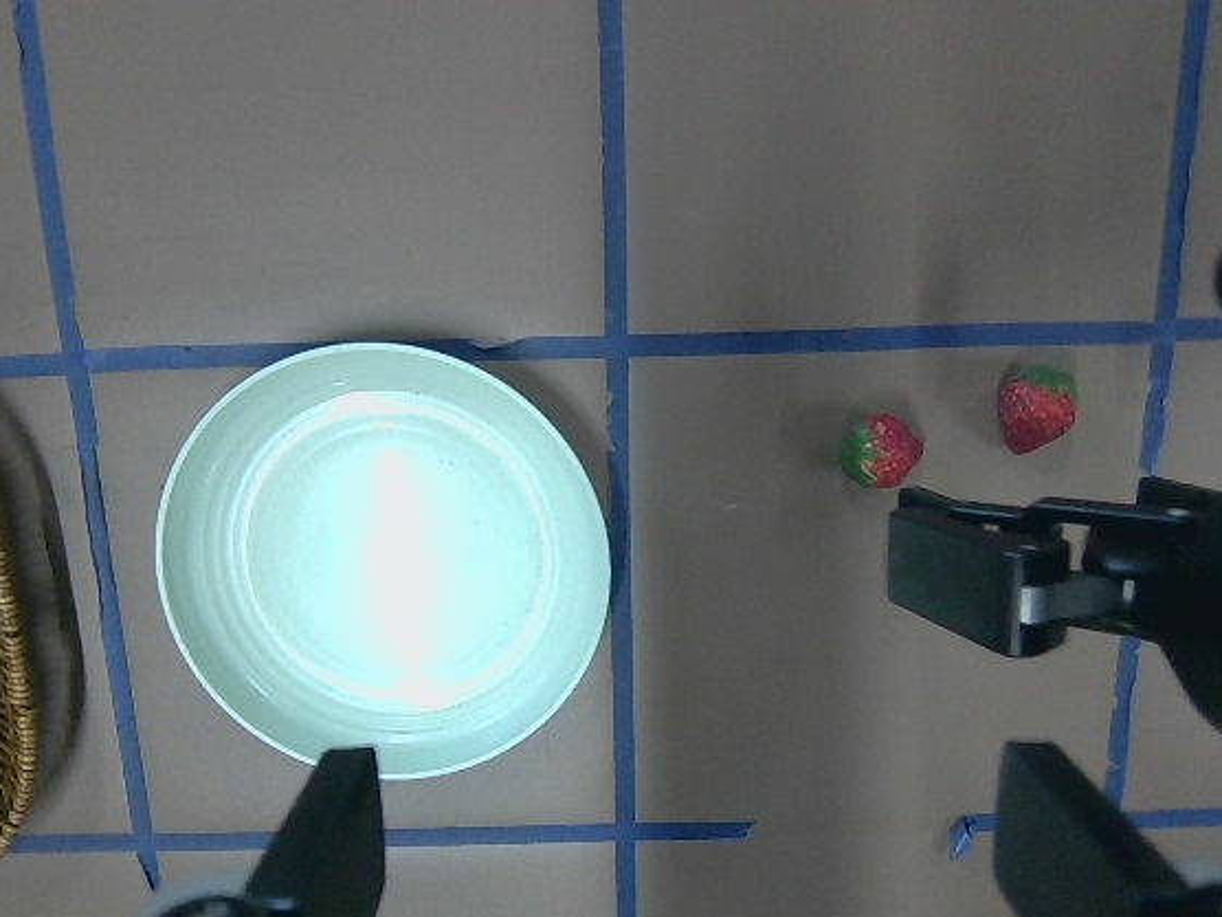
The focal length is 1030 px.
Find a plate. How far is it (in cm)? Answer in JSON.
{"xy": [383, 548], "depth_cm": 46.3}
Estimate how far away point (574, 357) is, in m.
0.45
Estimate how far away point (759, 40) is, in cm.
41.9
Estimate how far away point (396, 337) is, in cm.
44.7
